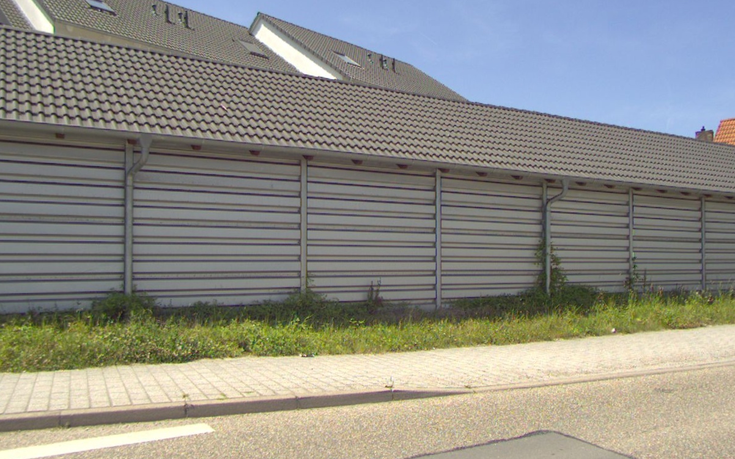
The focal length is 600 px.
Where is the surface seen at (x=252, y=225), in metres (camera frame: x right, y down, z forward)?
(-1.79, -0.06, 9.26)

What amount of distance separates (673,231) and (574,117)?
4.06 meters

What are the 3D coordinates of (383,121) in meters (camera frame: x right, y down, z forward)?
(0.29, -1.97, 11.60)

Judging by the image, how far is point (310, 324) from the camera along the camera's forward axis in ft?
29.4

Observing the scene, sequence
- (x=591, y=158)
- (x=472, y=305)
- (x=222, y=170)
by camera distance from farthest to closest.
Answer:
(x=591, y=158) → (x=472, y=305) → (x=222, y=170)

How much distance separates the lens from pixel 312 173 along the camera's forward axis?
32.5ft

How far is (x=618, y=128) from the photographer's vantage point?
18.0 meters

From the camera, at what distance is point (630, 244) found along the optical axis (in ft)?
47.0

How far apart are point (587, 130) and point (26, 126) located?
1346 cm

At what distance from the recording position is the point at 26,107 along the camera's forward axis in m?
7.50

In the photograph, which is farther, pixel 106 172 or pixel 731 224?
pixel 731 224

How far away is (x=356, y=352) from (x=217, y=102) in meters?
4.55

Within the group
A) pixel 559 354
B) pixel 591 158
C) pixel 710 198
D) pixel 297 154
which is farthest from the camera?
pixel 710 198

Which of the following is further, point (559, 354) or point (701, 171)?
point (701, 171)

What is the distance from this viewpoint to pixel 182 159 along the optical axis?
8680mm

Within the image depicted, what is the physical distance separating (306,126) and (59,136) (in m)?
3.87

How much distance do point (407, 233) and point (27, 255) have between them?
614 centimetres

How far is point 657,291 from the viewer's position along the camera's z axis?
45.7 feet

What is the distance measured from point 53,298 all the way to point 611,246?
1144 cm

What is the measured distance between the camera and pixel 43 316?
23.6ft

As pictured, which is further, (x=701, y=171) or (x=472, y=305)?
(x=701, y=171)

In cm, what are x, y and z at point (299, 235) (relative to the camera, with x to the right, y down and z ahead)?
(-112, 9, 967)

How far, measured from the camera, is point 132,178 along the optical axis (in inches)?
328
